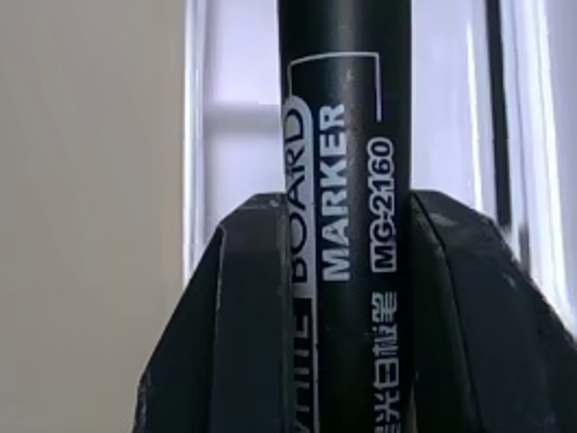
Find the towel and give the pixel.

I don't see the towel anywhere in the frame.

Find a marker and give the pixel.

[342, 242]

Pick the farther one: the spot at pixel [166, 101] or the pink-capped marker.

I can't find the pink-capped marker in this picture.

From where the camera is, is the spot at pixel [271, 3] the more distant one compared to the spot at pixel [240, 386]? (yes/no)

Yes.

